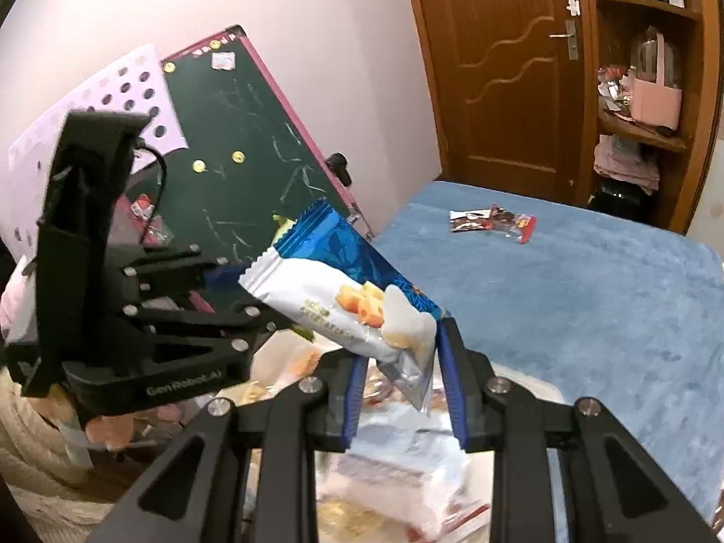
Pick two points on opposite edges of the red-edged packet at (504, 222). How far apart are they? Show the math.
True size ≈ 8.2 cm
Edge pixels: (489, 218), (532, 231)
Size in pixels = √((532 - 489)² + (231 - 218)²) = 45 px
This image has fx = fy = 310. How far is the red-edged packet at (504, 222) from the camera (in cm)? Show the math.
Depth = focal length · true size / size in pixels = 310 · 8.2 / 45 = 56.5 cm
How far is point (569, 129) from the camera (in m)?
1.31
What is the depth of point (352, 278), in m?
0.10
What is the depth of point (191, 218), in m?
0.59
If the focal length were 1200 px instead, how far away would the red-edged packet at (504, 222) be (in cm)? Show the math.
Depth = focal length · true size / size in pixels = 1200 · 8.2 / 45 = 218.7 cm
